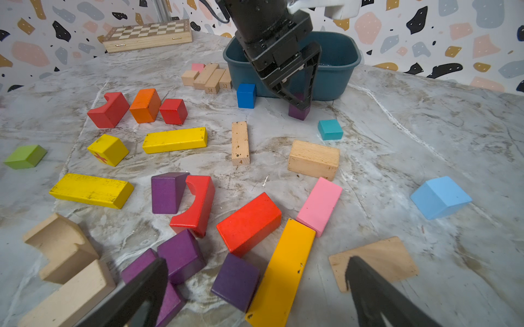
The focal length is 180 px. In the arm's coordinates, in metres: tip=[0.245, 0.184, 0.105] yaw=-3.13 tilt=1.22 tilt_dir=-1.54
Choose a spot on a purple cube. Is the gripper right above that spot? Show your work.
Purple cube: at (235, 279)
Going straight down, the gripper lands at: (263, 296)
Offset right in the image ~ -0.022 m
Offset up in the image ~ 0.008 m
Image right, in the arm's axes = (cos(yaw), sin(yaw)) = (cos(-3.13), sin(-3.13)) = (-1.000, -0.012)
Image up, in the arm's axes = (-sin(yaw), cos(yaw)) = (0.012, -1.000)
Move = offset right * image right + offset up * image up = -0.022 * (-1.000, -0.012) + 0.008 * (0.012, -1.000) = (0.022, -0.008) m
New position = tip + move = (0.245, 0.184) + (0.022, -0.008) = (0.267, 0.176) m
Distance to move = sqrt(0.022**2 + (-0.008)**2) = 0.023 m
Lined up (within 0.02 m)? 0.023 >= 0.02, so no
